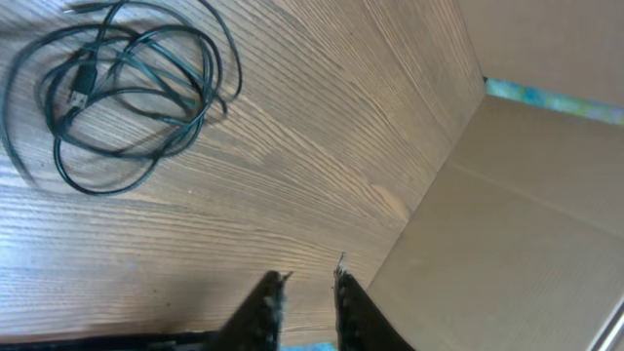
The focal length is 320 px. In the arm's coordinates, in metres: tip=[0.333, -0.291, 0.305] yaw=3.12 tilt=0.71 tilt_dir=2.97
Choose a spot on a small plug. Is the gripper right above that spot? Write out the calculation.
Small plug: pixel (83, 84)
Spot straight below the gripper: (98, 77)
Error right in the image ≈ -0.013 m
Error up in the image ≈ -0.004 m
Image right, in the arm's axes = (cos(yaw), sin(yaw)) = (cos(3.12), sin(3.12)) = (-1.000, 0.022)
Image up, in the arm's axes = (-sin(yaw), cos(yaw)) = (-0.022, -1.000)
Move = error right × image right + error up × image up = -0.013 × (-1.000, 0.022) + (-0.004) × (-0.022, -1.000) = (0.013, 0.004) m
Goal = tip + move = (0.333, -0.291) + (0.013, 0.004) = (0.346, -0.287) m
Distance to move = √(0.013² + 0.004²) = 0.014 m
Lined up (within 0.02 m)? 0.014 < 0.02, so yes
